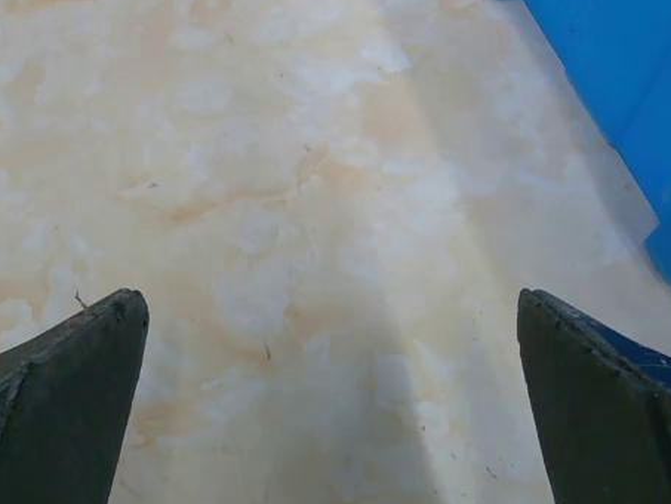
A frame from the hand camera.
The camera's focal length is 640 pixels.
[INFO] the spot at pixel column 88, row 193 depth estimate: 23.1 cm.
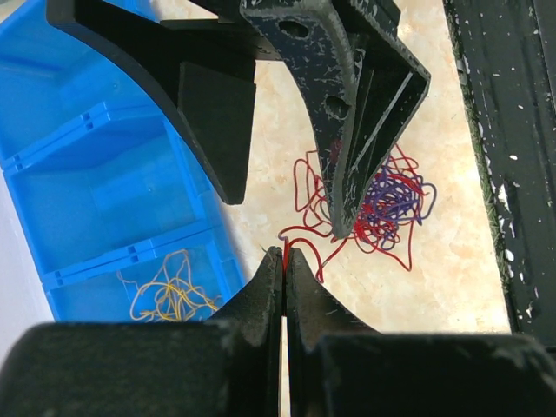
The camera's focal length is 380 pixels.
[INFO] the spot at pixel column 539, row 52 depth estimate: 32.3 cm.
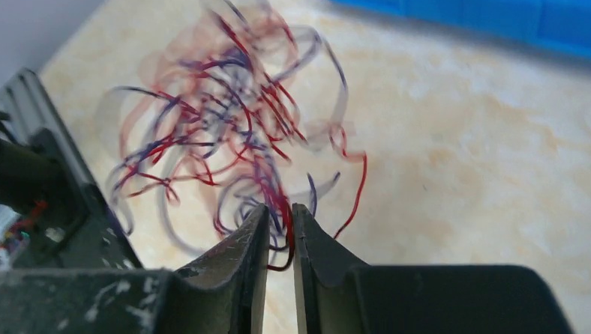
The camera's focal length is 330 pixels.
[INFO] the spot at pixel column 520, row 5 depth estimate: 17.4 cm.
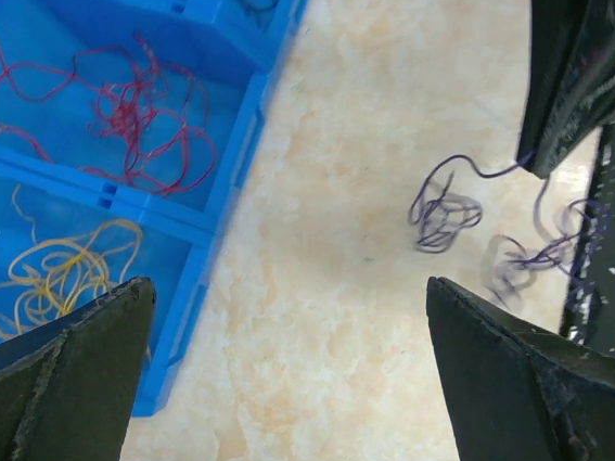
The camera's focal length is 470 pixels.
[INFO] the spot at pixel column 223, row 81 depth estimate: 43.7 cm.
